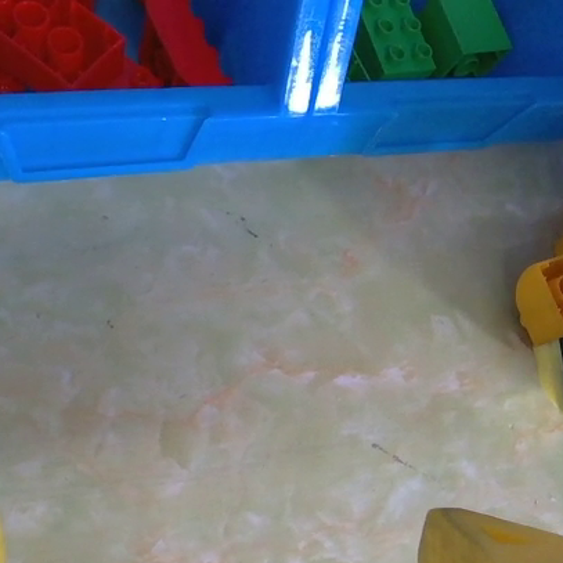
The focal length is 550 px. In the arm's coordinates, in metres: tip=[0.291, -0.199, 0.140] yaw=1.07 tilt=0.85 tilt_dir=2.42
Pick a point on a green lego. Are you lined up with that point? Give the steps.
Green lego: at (464, 31)
Spot straight below the gripper: (134, 503)
Gap right in the picture ≈ 0.147 m
Gap up in the picture ≈ 0.227 m
Picture right, in the arm's axes = (cos(yaw), sin(yaw)) = (cos(1.07), sin(1.07)) = (0.480, 0.877)
Picture up, in the arm's axes = (-sin(yaw), cos(yaw)) = (-0.877, 0.480)
Move = gap right · picture right + gap up · picture up = 0.147 · (0.480, 0.877) + 0.227 · (-0.877, 0.480) = (-0.129, 0.238) m
New position = tip + move = (0.291, -0.199) + (-0.129, 0.238) = (0.162, 0.039) m
Length of the move = √((-0.129)² + 0.238²) = 0.271 m
Lined up (within 0.02 m)? 0.271 ≥ 0.02, so no
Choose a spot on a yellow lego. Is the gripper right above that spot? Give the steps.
Yellow lego: at (559, 300)
Spot straight below the gripper: (134, 503)
Gap right in the picture ≈ 0.186 m
Gap up in the picture ≈ 0.091 m
Picture right, in the arm's axes = (cos(yaw), sin(yaw)) = (cos(1.07), sin(1.07)) = (0.480, 0.877)
Picture up, in the arm's axes = (-sin(yaw), cos(yaw)) = (-0.877, 0.480)
Move = gap right · picture right + gap up · picture up = 0.186 · (0.480, 0.877) + 0.091 · (-0.877, 0.480) = (0.009, 0.207) m
New position = tip + move = (0.291, -0.199) + (0.009, 0.207) = (0.300, 0.008) m
Length of the move = √(0.009² + 0.207²) = 0.207 m
Lined up (within 0.02 m)? 0.207 ≥ 0.02, so no
